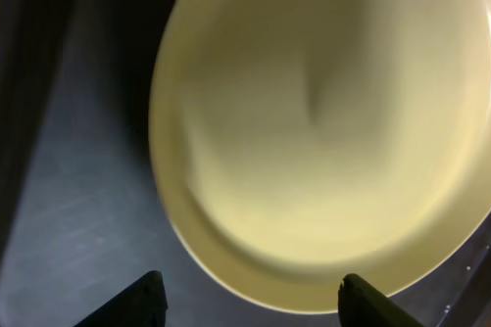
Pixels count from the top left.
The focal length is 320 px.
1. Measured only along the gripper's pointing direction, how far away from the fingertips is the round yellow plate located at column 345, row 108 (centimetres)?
approximately 7.4 cm
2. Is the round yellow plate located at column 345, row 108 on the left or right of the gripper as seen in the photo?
right
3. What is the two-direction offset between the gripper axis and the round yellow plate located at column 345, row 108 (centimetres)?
4.3 cm to the right, 3.6 cm up
